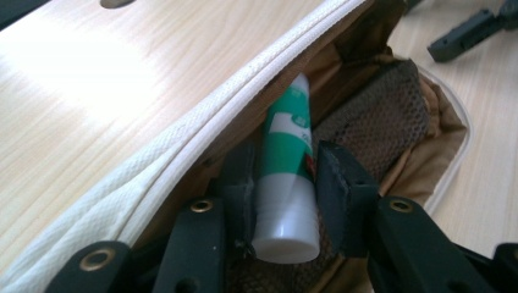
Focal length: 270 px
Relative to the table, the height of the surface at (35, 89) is zero centimetres.
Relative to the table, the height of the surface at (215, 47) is zero centimetres.
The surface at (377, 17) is five centimetres above the table.
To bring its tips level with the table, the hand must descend six centimetres.
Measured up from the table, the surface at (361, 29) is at four centimetres.
